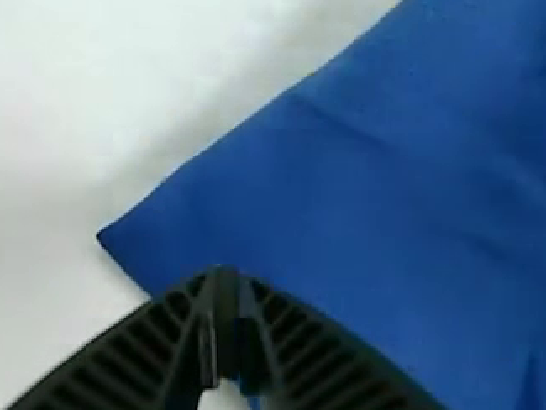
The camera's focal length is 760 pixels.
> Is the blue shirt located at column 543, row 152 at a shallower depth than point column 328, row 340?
No.
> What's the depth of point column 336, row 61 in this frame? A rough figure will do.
16cm or so.
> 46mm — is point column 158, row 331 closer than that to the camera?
No.
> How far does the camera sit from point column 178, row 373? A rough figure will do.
It's 11cm away.
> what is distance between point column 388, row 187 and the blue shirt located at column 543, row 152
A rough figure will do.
It's about 3cm.
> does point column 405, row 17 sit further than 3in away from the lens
Yes.
